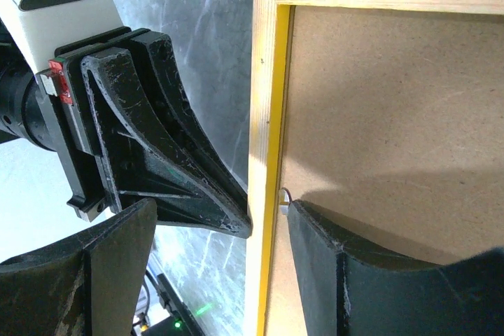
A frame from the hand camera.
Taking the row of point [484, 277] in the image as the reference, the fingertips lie above it.
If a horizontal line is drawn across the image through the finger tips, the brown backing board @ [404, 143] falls above it.
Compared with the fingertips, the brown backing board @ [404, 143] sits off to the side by 6 cm right.
